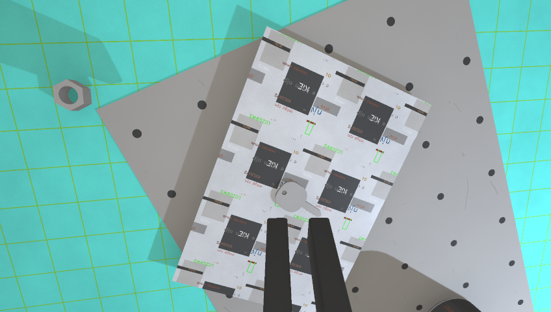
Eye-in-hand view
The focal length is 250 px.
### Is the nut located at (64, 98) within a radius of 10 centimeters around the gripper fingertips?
No.

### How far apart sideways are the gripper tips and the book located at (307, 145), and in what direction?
Right 1.4 centimeters.

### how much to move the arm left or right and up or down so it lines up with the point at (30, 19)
Left 18.4 centimeters and up 9.2 centimeters.

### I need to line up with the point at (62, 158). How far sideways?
Left 17.9 centimeters.

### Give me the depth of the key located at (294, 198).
20.4 centimeters.

